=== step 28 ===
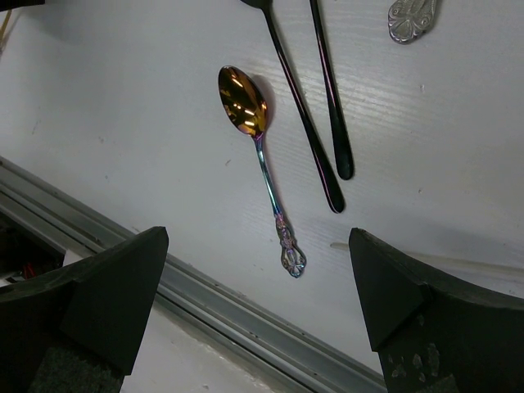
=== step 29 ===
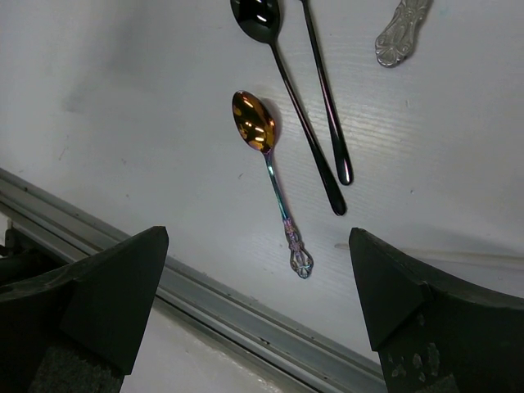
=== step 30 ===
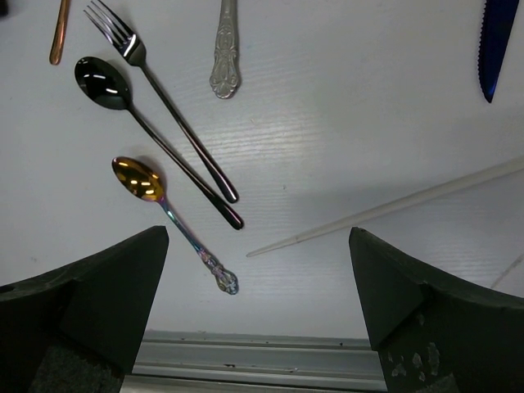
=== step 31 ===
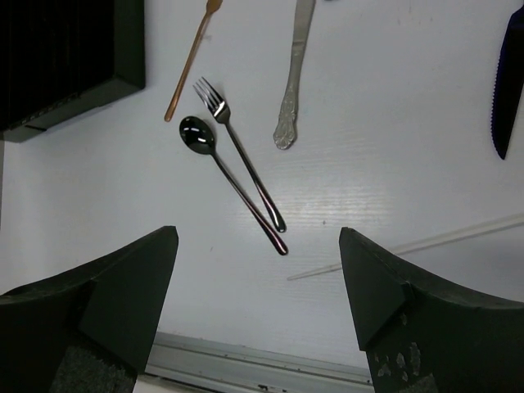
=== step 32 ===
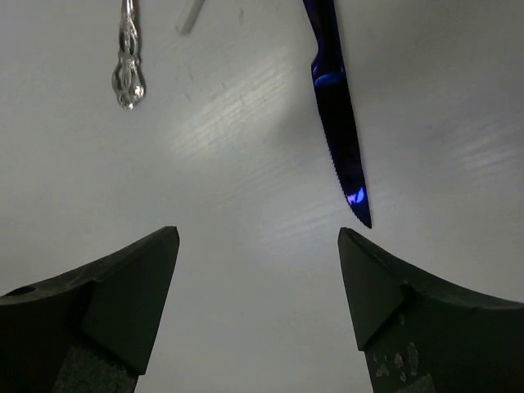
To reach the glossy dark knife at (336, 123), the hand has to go right.
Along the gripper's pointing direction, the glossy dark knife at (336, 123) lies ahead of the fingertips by 8 centimeters.
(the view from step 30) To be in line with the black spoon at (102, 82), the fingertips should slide 14 centimeters to the left.
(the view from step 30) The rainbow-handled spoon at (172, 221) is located 18 centimeters from the end effector's fingertips.
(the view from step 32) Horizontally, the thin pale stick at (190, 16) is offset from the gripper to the left.
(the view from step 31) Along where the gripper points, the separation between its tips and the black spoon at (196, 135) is 22 centimeters.
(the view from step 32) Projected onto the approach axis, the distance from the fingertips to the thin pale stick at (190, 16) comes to 13 centimeters.
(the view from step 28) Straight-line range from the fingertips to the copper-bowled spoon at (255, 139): 11 centimeters.
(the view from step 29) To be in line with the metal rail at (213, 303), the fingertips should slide 5 centimeters to the left.
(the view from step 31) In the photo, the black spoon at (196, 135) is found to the left of the gripper.
